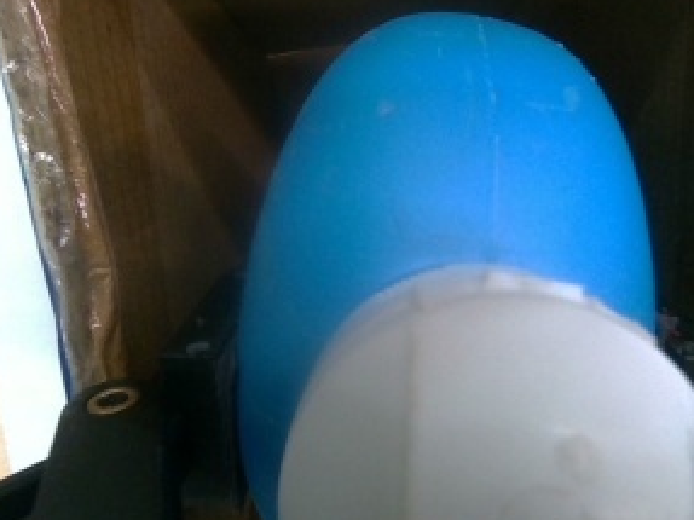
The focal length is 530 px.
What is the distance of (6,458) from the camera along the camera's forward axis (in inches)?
10.62

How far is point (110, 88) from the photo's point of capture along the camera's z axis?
70 millimetres

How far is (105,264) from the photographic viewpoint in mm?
64

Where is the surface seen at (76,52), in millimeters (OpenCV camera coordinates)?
(-32, -24, 62)

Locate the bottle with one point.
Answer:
(450,216)

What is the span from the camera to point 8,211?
0.237 metres

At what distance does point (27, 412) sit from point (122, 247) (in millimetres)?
231

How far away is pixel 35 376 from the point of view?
0.249 meters

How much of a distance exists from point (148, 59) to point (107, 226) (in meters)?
0.032

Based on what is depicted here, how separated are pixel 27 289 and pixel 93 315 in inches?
8.31

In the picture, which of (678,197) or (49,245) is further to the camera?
(678,197)

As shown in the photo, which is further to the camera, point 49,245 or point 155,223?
point 155,223

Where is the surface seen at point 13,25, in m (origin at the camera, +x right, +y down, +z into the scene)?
(-0.034, -0.024, 0.055)

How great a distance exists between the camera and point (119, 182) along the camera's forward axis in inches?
2.78

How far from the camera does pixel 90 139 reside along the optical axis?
0.064m

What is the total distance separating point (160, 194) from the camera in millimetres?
83
